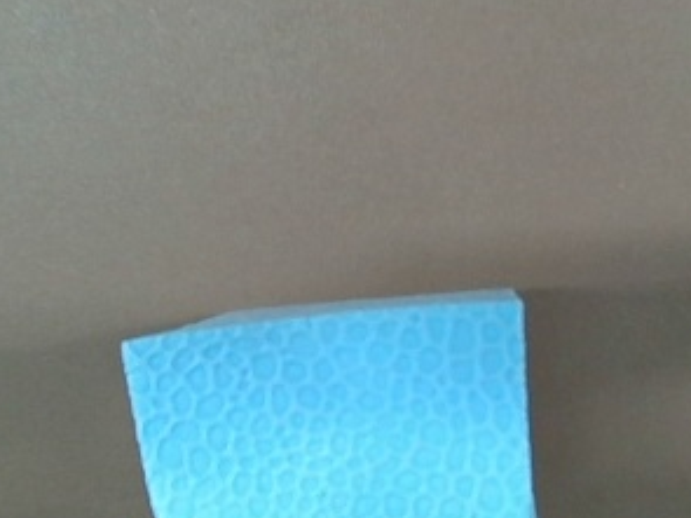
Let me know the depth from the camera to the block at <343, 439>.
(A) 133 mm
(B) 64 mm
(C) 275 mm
A
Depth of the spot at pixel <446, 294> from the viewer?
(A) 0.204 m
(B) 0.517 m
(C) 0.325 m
A
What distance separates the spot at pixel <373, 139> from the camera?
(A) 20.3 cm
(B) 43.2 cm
A
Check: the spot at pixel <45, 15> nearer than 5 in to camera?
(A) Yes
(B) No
B
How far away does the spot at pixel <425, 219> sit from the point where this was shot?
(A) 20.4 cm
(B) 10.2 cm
A
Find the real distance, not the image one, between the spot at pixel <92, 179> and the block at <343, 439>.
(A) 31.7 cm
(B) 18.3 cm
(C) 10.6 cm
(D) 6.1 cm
C
